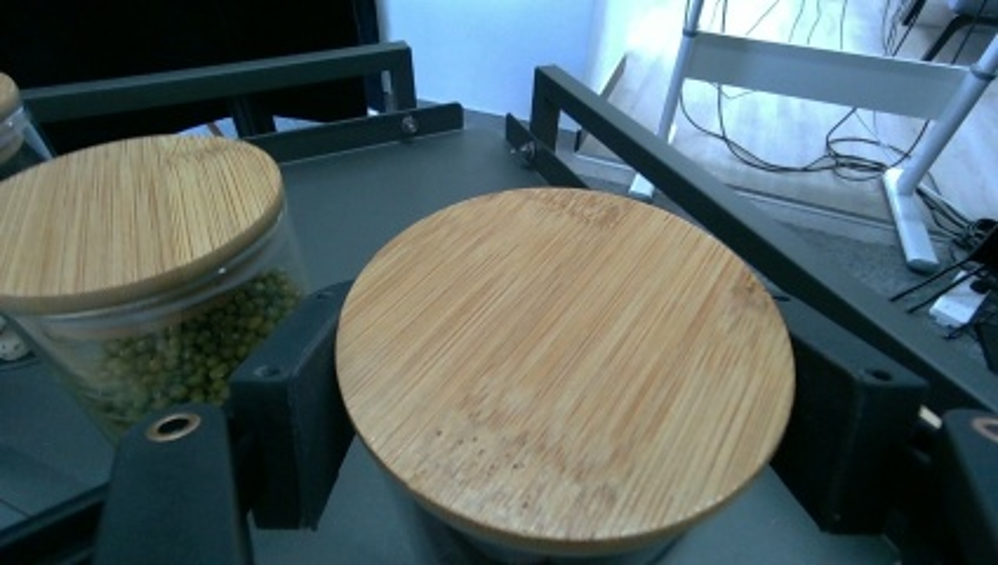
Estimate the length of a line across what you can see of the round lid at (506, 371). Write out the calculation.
Physical size ≈ 6.2 cm
Endpoints: (337, 371), (794, 371)
Size in pixels = 794 - 337 = 457 px
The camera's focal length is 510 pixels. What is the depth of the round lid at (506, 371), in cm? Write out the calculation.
Depth = focal length × physical size / size in pixels = 510 × 6.2 / 457 = 6.9 cm
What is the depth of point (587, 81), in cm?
160.7
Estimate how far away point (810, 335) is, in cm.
7.6
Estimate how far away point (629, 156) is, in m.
0.217
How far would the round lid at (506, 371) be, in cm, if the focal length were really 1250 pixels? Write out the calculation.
Depth = focal length × physical size / size in pixels = 1250 × 6.2 / 457 = 17.0 cm
